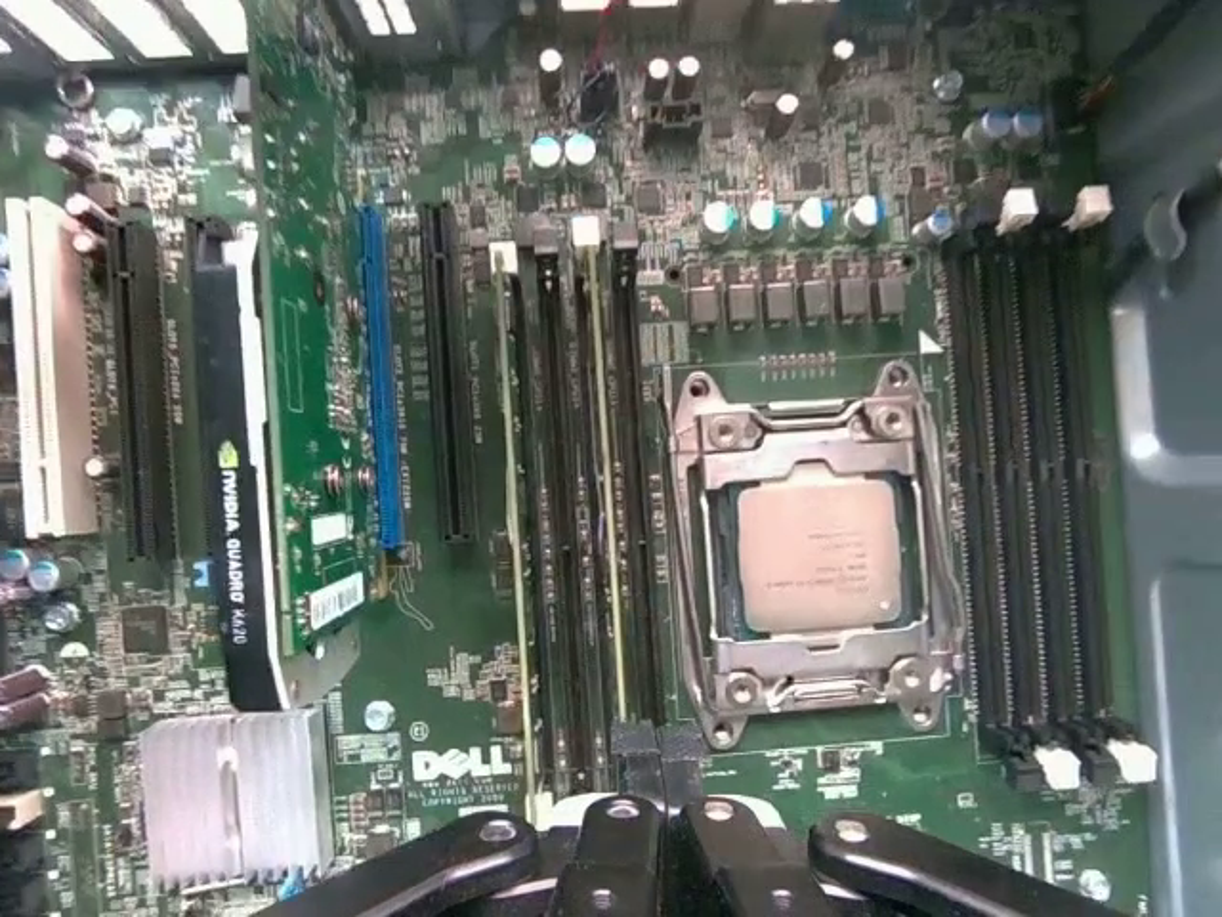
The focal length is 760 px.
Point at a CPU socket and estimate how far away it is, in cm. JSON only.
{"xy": [810, 554], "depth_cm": 20.3}
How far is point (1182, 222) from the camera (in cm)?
19.1
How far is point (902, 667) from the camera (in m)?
0.204
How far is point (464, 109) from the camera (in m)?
0.208
